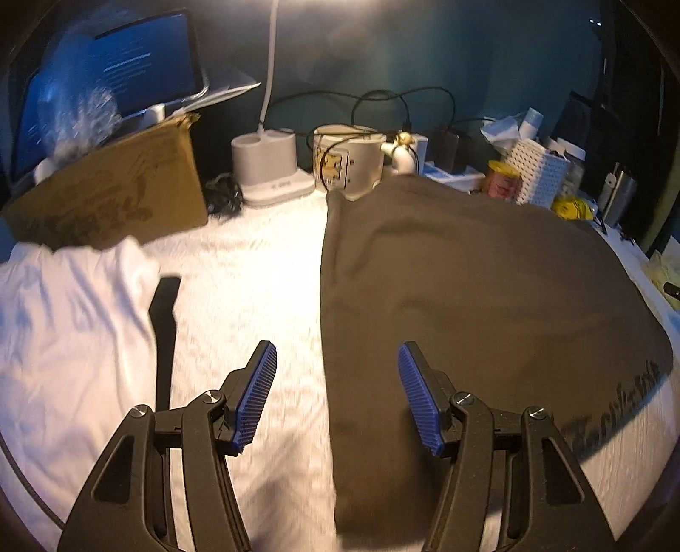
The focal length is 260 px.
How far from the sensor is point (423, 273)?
0.721 ft

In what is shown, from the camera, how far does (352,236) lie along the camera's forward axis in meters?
0.249

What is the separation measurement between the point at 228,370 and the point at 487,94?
0.486 metres

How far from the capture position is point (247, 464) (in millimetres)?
114

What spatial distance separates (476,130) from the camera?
1.075 feet

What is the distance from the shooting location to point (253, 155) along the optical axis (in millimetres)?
290

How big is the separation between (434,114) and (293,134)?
0.675 ft

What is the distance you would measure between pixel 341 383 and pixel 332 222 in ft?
0.537

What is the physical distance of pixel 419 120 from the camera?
31.1cm

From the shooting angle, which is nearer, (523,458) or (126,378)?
(523,458)

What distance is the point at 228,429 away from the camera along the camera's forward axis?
66 mm

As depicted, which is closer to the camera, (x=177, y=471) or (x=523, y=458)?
(x=523, y=458)

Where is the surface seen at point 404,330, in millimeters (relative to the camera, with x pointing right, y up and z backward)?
(47, -35, -178)

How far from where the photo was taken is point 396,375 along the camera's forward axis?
0.510 ft

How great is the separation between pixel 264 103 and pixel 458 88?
27.4 cm

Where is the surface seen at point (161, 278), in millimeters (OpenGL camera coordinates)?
(-161, 2, -199)

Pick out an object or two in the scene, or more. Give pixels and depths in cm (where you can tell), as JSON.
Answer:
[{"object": "white garment", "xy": [72, 323]}, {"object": "cardboard box", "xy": [115, 200]}, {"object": "thin dark strap", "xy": [164, 331], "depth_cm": 16.3}, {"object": "white perforated basket", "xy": [538, 170], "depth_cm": 28.8}, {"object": "brown garment", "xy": [468, 289], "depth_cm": 21.2}, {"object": "cream mug", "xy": [349, 164], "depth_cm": 29.3}]

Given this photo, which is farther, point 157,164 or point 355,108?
point 355,108
